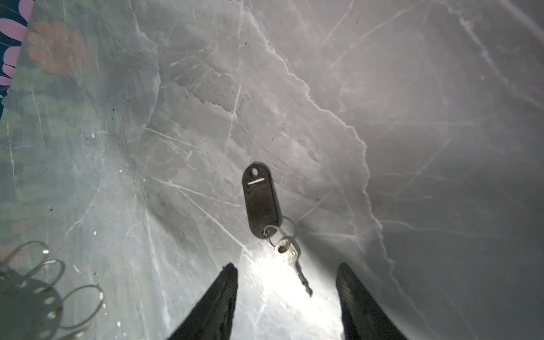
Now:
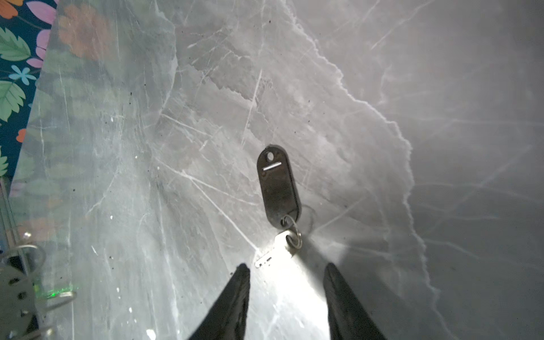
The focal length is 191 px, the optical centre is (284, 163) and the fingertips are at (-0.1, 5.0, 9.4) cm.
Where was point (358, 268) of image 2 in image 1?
[332, 251]
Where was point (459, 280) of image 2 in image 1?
[408, 250]
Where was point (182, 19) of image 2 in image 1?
[164, 40]
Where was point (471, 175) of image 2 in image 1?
[411, 165]
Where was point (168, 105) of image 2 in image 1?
[153, 119]
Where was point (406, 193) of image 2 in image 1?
[364, 184]
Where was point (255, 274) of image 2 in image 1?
[243, 268]
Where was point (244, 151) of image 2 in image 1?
[227, 158]
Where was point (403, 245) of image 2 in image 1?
[365, 227]
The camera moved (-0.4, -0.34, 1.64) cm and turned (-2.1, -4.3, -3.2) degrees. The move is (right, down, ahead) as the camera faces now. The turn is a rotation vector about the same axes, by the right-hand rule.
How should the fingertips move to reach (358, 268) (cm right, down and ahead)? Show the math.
Match in image 1: (332, 251)
Lens distortion: small
With the camera's turn undone = (332, 251) rotated by (2.1, 4.3, 3.2) degrees = (342, 247)
Parallax in y = 247 - 268 = -21 px
Pixels from centre = 247 - 163 = 84 px
Depth = (focal length × move down - pixels from centre × move ahead) / parallax = (191 × (-0.34) - 84 × 1.64) / (-21) = (-64.94 - 137.76) / (-21) = -202.7 / (-21) = 9.7 cm
Right of the camera ≈ 3.7 cm
Down from the camera ≈ 5.0 cm
Offset = (right, down, depth) - fingertips = (3.7, 5.0, 9.7) - (-0.1, 5.0, 9.4) = (3.8, 0.0, 0.3) cm
Is that point where the fingertips would close? maybe
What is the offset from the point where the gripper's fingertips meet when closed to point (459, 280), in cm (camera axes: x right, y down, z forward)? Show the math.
Match in image 1: (408, 250)
Lens distortion: small
With the camera's turn undone = (408, 250) rotated by (2.1, 4.3, 3.2) degrees = (422, 253)
Parallax in x = 422 - 459 = -37 px
Pixels from centre = 422 - 284 = 138 px
Depth = (focal length × move right - pixels from centre × move ahead) / parallax = (191 × (-0.4) - 138 × 1.64) / (-37) = (-76.4 - 226.32) / (-37) = -302.72 / (-37) = 8.2 cm
Right of the camera ≈ 7.5 cm
Down from the camera ≈ 4.7 cm
Offset = (right, down, depth) - fingertips = (7.5, 4.7, 8.2) - (-0.1, 5.0, 9.4) = (7.6, -0.3, -1.2) cm
Is that point where the fingertips would close? no
